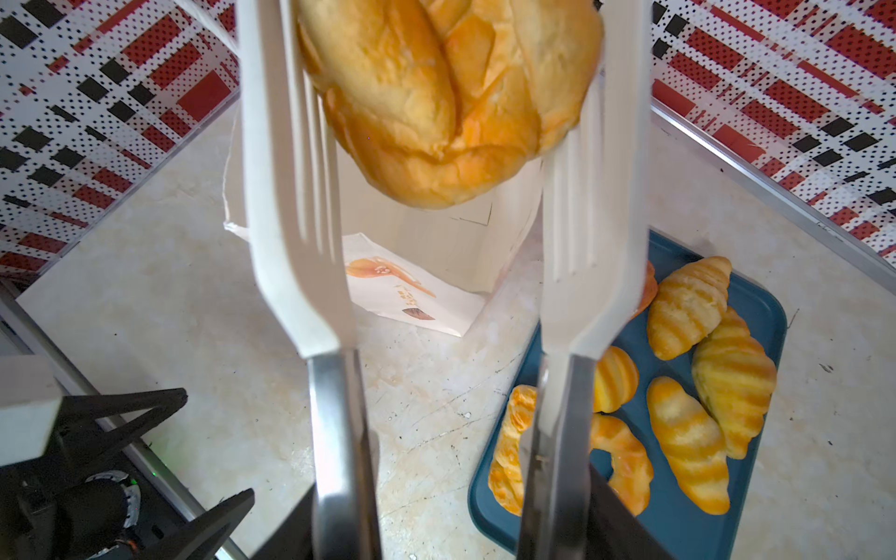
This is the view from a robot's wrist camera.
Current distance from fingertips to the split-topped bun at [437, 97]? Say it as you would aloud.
Nine centimetres
